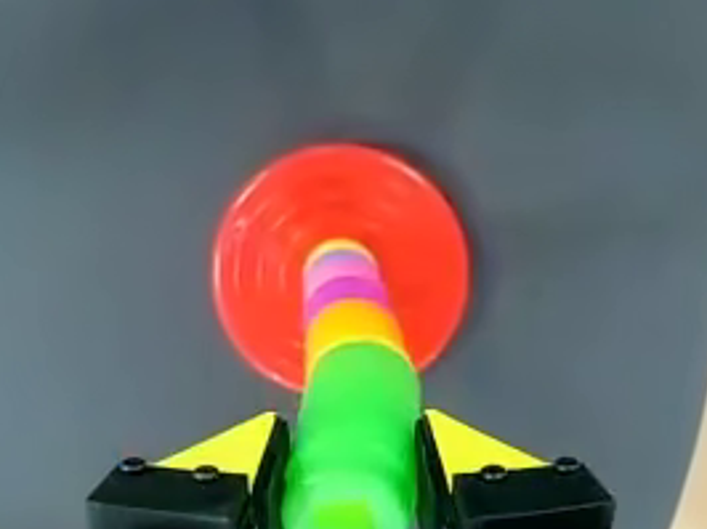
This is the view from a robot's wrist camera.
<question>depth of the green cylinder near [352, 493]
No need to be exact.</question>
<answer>10 cm</answer>
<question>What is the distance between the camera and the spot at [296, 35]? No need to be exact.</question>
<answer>37 cm</answer>
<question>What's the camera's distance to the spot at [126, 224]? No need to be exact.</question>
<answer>38 cm</answer>
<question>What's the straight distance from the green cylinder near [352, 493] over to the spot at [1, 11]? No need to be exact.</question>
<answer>45 cm</answer>
